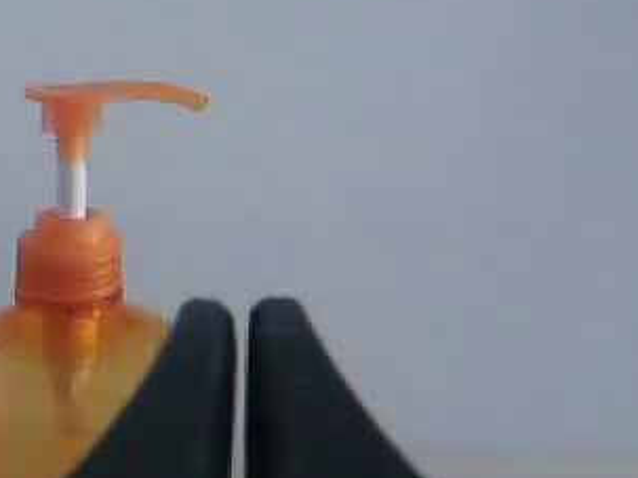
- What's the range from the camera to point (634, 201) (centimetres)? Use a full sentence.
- Point (634, 201) is at a depth of 69.3 centimetres.
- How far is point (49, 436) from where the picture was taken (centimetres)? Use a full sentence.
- From the viewpoint of this photo, point (49, 436) is 33.1 centimetres away.
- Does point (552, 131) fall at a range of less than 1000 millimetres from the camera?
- yes
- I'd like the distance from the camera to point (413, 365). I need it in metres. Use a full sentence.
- The distance from the camera to point (413, 365) is 0.711 metres.
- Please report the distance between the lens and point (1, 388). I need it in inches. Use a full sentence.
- Seen from the camera, point (1, 388) lies at a depth of 13.1 inches.
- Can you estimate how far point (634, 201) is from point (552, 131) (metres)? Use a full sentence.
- Taking depth into account, point (552, 131) and point (634, 201) are 0.072 metres apart.
